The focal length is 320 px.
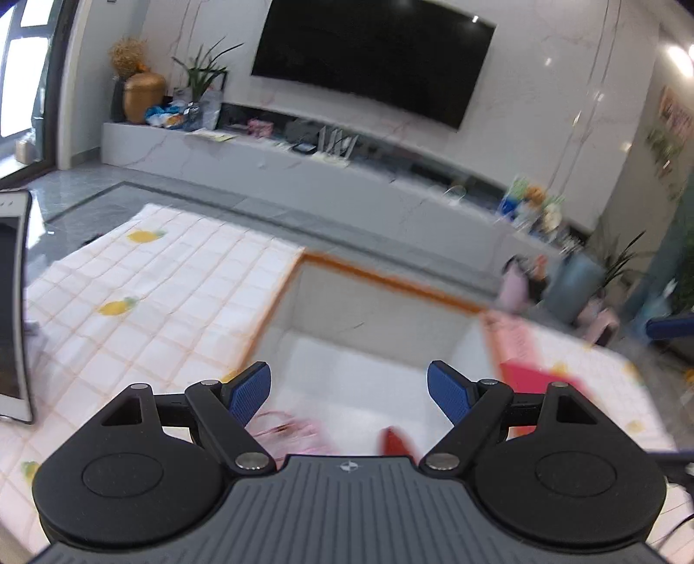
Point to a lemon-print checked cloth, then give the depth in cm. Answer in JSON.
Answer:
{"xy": [143, 295], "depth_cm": 35.3}

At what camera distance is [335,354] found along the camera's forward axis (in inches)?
14.80

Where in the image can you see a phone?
(13, 303)

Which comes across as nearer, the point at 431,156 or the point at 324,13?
the point at 324,13

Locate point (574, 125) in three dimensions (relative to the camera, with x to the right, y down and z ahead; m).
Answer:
(1.342, -0.991, 1.393)

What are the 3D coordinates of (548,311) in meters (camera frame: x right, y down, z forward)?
(1.164, 0.111, 1.639)

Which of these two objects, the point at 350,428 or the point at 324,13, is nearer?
the point at 350,428

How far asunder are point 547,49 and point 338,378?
202.5 cm

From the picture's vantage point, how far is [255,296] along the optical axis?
1.376ft

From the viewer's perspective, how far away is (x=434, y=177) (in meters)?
1.76

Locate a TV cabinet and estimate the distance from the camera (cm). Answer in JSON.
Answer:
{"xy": [303, 169], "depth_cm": 158.8}

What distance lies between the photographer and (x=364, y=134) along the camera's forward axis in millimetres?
1677

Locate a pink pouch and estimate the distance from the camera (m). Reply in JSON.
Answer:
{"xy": [299, 427], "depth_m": 0.254}

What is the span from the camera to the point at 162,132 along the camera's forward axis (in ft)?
5.05

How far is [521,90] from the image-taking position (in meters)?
1.37

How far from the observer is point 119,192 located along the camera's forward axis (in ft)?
4.66

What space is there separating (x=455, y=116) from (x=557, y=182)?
779 mm

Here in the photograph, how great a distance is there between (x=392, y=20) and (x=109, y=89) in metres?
1.93

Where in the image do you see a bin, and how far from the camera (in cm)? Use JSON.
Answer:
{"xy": [577, 277], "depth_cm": 146.3}

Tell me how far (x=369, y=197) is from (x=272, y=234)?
0.53 meters

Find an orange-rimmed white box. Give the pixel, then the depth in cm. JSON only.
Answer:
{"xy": [388, 282], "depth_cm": 35.0}

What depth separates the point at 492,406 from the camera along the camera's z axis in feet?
0.27

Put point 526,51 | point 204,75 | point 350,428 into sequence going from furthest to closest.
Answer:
1. point 204,75
2. point 526,51
3. point 350,428
